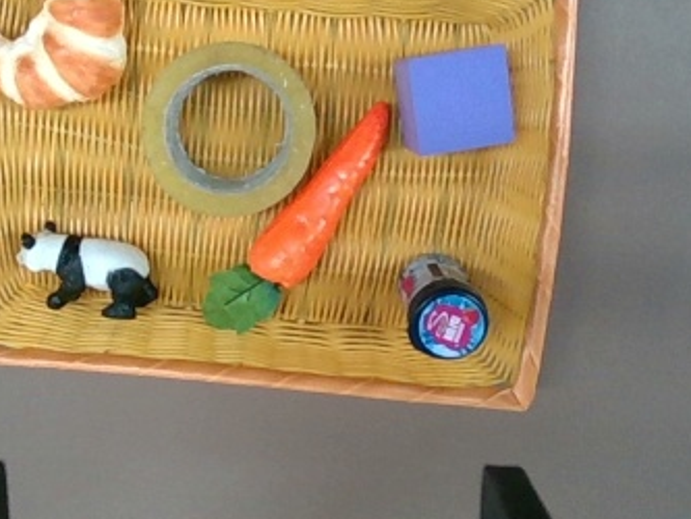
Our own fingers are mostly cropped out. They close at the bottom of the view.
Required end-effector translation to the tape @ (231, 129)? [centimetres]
Left by 3.5 centimeters; up by 8.3 centimeters; forward by 40.5 centimeters
